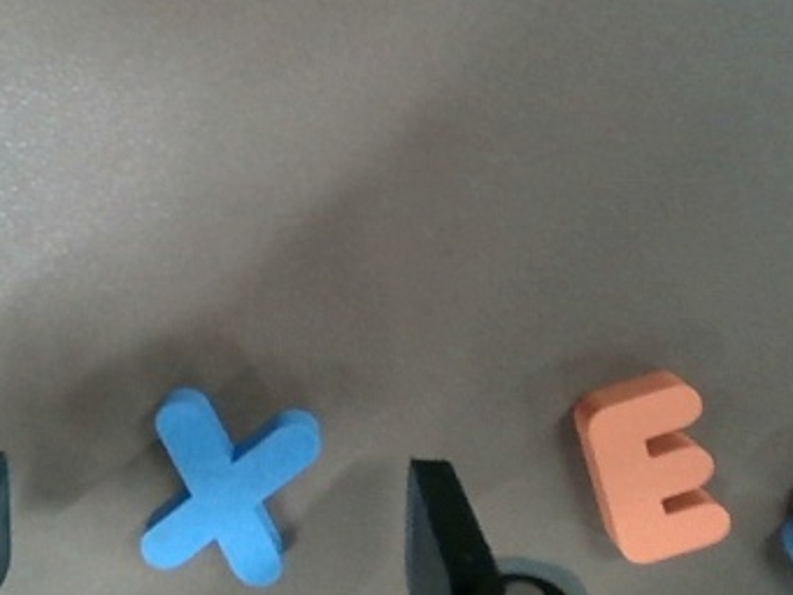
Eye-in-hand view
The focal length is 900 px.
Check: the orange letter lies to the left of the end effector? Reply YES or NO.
NO
